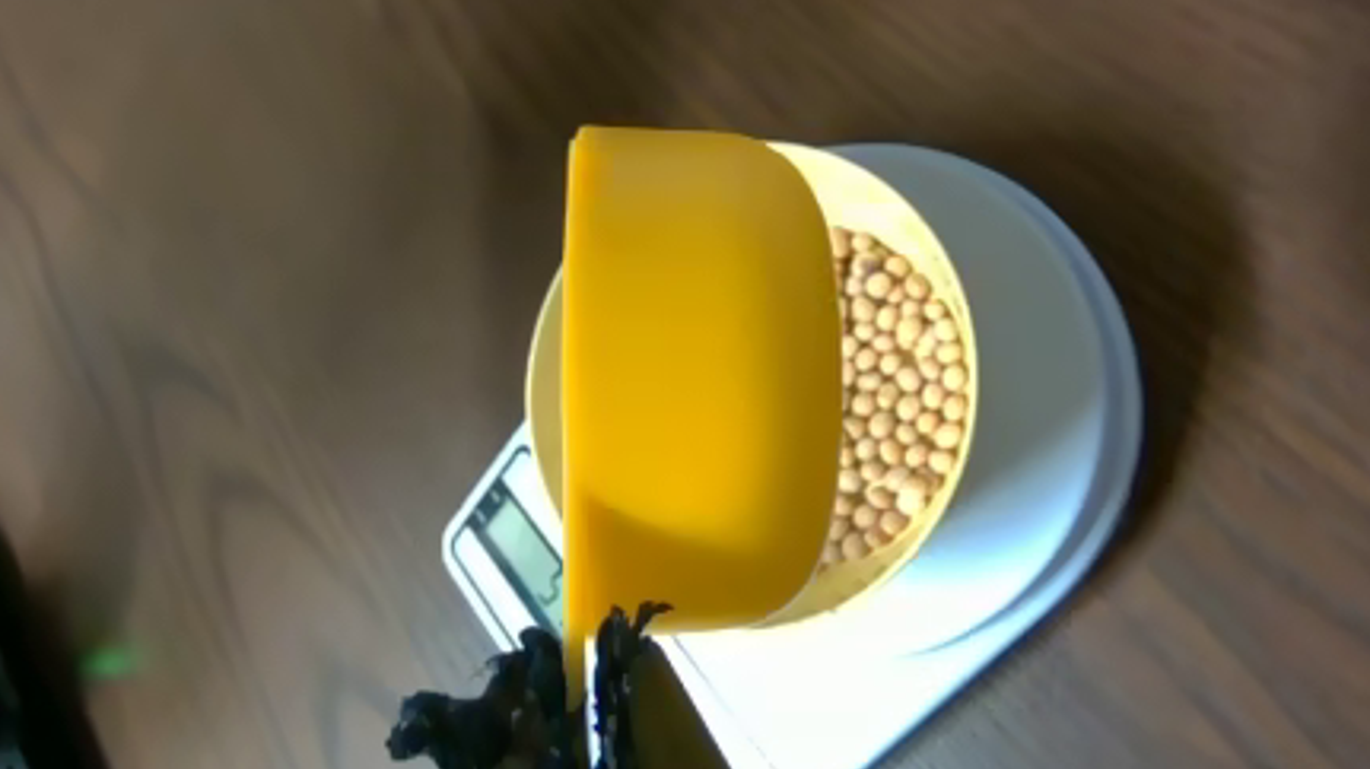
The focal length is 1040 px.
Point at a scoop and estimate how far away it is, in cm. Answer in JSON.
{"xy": [700, 293], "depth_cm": 11.6}
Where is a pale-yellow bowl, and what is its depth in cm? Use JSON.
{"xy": [863, 204], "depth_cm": 24.9}
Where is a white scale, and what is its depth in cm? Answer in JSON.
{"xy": [812, 691], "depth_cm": 28.8}
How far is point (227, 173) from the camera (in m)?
0.508
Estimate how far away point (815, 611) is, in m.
0.230
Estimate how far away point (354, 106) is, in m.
0.460
